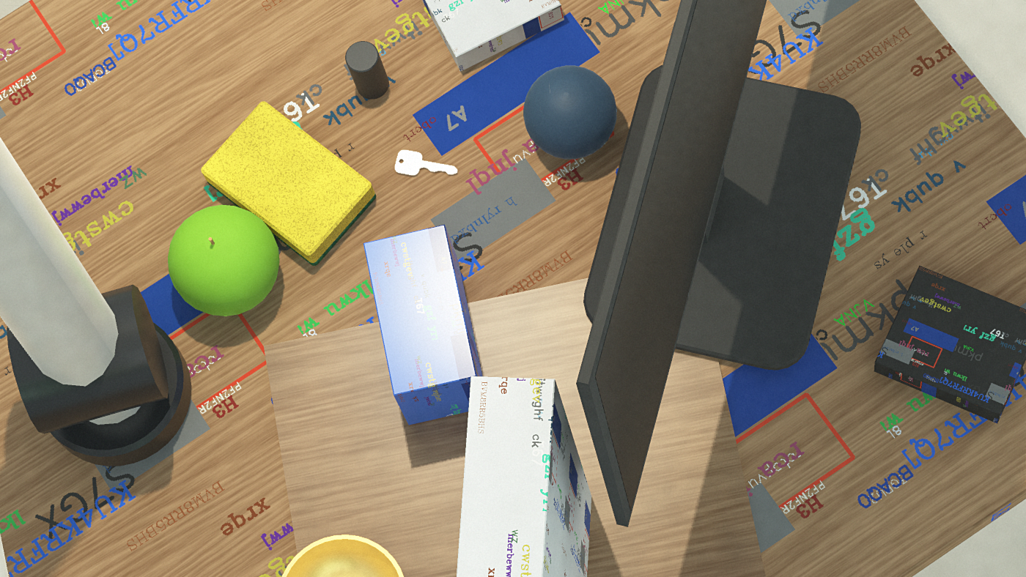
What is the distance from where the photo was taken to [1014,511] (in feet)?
9.057

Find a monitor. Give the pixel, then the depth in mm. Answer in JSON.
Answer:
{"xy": [740, 217], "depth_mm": 2043}

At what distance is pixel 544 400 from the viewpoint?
5.620ft

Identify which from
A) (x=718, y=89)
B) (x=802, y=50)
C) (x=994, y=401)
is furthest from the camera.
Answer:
(x=802, y=50)

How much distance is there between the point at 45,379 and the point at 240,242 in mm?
181

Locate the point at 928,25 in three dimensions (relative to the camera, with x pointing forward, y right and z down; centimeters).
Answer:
(209.1, 31.6, -20.0)

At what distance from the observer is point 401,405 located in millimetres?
1980

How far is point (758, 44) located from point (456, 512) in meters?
0.430

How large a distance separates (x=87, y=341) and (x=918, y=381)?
59.3 centimetres

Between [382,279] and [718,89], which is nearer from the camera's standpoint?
[718,89]

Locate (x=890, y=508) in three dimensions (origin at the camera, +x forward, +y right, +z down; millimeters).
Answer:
(1974, 272, 158)

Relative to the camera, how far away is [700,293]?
2.028 metres

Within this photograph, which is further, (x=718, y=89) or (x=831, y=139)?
(x=831, y=139)

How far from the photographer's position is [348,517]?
2.011 meters

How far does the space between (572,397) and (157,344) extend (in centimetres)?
30.7

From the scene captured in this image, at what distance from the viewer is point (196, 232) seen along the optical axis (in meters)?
2.019

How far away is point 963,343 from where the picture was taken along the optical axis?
1.981 meters

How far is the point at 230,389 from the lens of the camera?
6.744 feet

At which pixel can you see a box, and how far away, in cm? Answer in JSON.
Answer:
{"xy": [423, 323], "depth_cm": 197.0}
